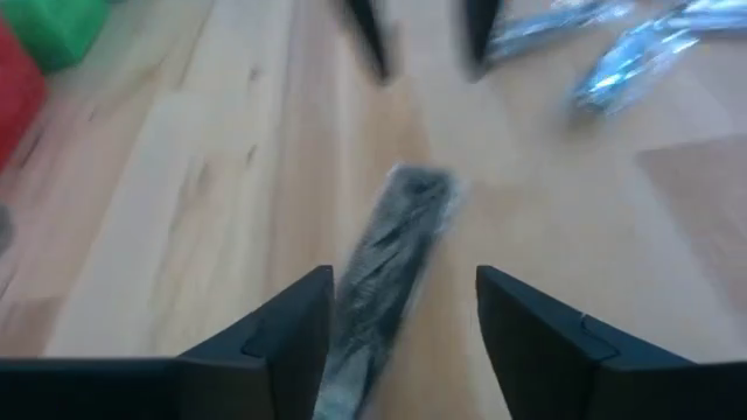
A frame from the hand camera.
the red tray @ <21, 81> distance along gripper axis - 18.3 centimeters
the red tray @ <21, 81> in-plane end effector correction - 26.1 centimeters to the left, 5.3 centimeters up
